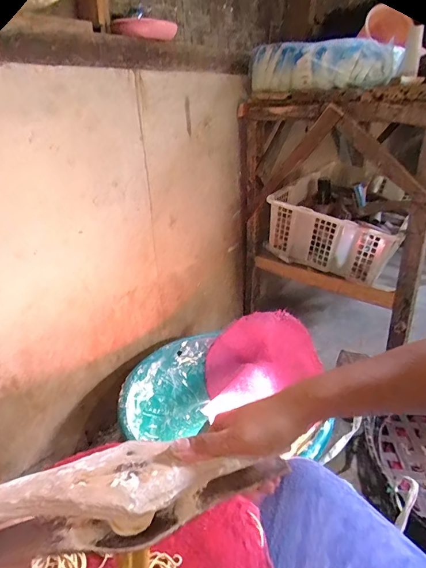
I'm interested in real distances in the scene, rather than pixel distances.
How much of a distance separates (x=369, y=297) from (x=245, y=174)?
19.25 inches

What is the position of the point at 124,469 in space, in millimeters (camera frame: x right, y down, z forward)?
(-74, 154, 302)

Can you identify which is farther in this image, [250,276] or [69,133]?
[250,276]

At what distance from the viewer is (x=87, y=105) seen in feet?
2.164

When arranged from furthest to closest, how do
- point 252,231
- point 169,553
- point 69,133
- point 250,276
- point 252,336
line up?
point 250,276 > point 252,231 > point 252,336 > point 69,133 > point 169,553

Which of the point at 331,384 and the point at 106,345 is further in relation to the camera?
the point at 106,345

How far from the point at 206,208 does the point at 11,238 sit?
1.681 ft

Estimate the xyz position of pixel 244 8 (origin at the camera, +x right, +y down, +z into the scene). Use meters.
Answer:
(0.089, -0.767, 1.013)

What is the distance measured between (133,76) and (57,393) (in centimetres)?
66.5

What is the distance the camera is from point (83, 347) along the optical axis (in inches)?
31.17

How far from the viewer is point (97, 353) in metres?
0.823

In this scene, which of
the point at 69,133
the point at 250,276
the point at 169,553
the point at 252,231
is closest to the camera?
the point at 169,553

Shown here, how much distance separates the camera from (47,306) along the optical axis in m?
0.713

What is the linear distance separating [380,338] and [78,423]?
3.133 feet

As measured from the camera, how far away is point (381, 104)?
2.497 ft

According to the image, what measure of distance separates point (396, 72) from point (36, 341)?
89.4 centimetres

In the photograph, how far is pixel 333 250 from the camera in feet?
3.158

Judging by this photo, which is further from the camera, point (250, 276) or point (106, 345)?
point (250, 276)

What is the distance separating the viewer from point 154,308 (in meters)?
0.938

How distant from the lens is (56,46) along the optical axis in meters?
0.618

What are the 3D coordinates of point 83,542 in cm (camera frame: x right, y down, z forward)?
(-10.6, 21.3, 29.9)

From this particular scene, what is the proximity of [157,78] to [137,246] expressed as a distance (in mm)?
359

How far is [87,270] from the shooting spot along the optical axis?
30.24 inches
